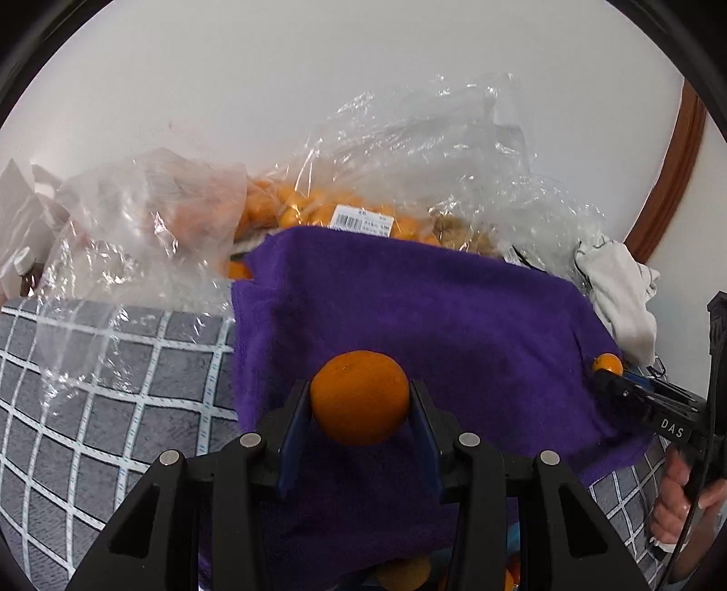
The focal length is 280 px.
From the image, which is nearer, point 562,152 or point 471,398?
point 471,398

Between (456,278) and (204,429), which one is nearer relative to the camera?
(204,429)

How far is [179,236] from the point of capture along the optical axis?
163 millimetres

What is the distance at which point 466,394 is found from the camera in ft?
0.55

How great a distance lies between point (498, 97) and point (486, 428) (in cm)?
36.1

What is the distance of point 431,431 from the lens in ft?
0.27

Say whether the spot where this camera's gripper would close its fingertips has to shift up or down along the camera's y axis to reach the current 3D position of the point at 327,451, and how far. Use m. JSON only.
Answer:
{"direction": "down", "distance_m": 0.029}

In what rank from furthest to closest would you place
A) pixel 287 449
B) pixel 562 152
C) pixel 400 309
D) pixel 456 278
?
pixel 562 152 > pixel 456 278 > pixel 400 309 > pixel 287 449

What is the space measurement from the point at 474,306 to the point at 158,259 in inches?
10.09

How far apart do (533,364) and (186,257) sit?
278 millimetres

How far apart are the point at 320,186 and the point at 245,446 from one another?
251 mm

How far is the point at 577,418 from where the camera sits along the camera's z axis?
167 mm

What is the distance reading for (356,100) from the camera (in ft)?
0.77

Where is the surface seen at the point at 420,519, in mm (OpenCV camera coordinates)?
(29, 98, 106)

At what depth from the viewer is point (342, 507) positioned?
0.338 feet

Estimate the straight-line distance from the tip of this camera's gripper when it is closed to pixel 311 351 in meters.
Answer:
0.04

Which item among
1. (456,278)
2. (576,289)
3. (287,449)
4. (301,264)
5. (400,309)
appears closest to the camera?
(287,449)

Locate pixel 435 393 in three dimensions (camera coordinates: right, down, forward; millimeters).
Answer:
(46, 48, 164)

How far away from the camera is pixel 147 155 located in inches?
6.32

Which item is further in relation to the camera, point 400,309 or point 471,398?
point 400,309

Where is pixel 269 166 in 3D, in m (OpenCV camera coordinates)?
(-0.101, -0.166, 0.270)

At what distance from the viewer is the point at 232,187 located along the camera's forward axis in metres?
0.21

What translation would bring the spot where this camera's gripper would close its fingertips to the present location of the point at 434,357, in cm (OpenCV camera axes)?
(5.1, -0.6, 5.5)

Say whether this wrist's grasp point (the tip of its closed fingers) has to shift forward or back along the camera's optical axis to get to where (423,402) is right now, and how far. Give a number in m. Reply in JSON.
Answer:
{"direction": "back", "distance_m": 0.033}

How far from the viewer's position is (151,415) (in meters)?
0.11

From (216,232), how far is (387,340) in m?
0.15
